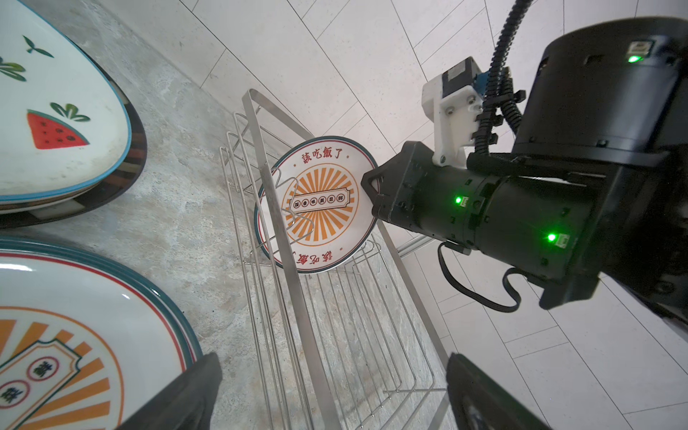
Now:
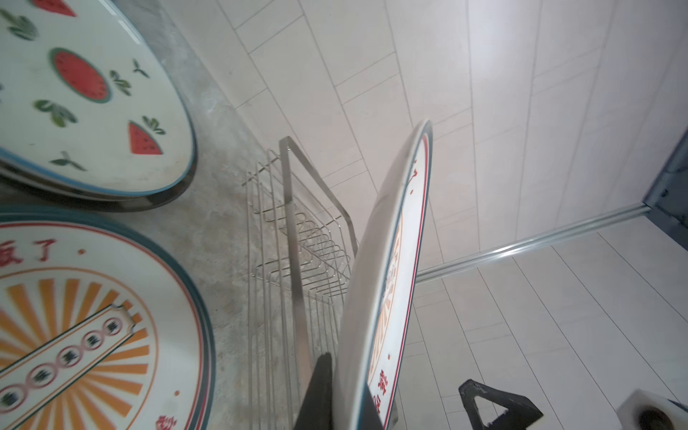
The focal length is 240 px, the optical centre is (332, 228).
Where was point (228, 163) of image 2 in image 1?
[200, 146]
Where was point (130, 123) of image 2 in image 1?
[31, 113]
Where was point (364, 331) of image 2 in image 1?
moved
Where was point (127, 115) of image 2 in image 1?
[24, 104]
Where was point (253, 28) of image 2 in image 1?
out of view
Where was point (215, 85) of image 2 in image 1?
[166, 63]
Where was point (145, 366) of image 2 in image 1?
[106, 404]
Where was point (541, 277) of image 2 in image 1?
hidden
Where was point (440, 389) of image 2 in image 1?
[501, 335]
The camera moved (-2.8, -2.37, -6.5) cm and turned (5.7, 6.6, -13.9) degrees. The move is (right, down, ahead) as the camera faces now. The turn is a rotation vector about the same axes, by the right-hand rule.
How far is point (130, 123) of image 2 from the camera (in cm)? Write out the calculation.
In image 1: (31, 113)
Lens distortion: small
Without the rotation = (31, 113) rotated by (-5.7, -6.6, 13.9) degrees = (11, 48)
Disparity in x = 11 - 130 = -119 px
Pixels from centre = 11 - 332 = -321 px
Depth = (focal length × move right - pixels from centre × move ahead) / disparity = (240 × (-2.8) - (-321) × (-6.5)) / (-119) = (-672 - 2086.5) / (-119) = -2758.5 / (-119) = 23.2 cm
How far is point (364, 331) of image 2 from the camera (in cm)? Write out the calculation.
In image 1: it moved, so can't triangulate
Estimated depth ≈ 6.6 cm
